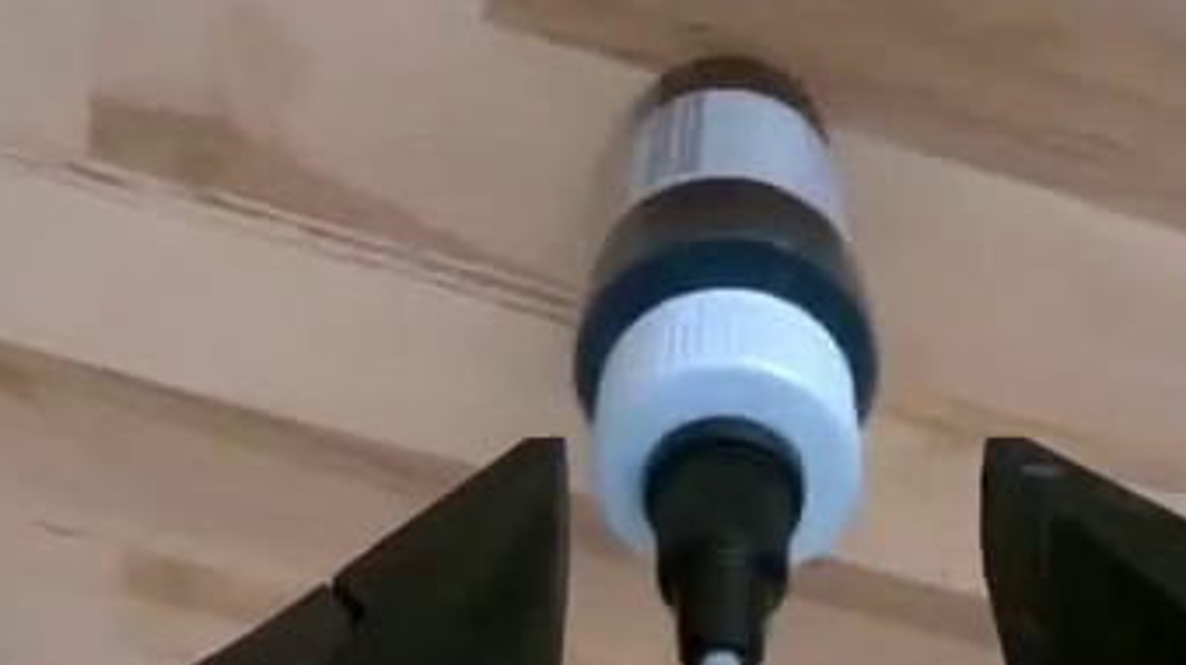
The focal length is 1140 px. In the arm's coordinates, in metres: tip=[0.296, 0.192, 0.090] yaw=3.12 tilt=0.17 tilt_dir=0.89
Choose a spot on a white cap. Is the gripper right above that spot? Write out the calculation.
White cap: pixel (725, 355)
Where the gripper would land: (790, 480)
Offset right in the image ≈ -0.007 m
Offset up in the image ≈ 0.011 m
Image right, in the arm's axes = (cos(yaw), sin(yaw)) = (cos(3.12), sin(3.12)) = (-1.000, 0.022)
Image up, in the arm's axes = (-sin(yaw), cos(yaw)) = (-0.022, -1.000)
Move = offset right × image right + offset up × image up = -0.007 × (-1.000, 0.022) + 0.011 × (-0.022, -1.000) = (0.007, -0.011) m
Target = tip + move = (0.296, 0.192) + (0.007, -0.011) = (0.303, 0.181) m
Distance to move = √(0.007² + (-0.011)²) = 0.013 m
Lined up (within 0.02 m)? 0.013 < 0.02, so yes
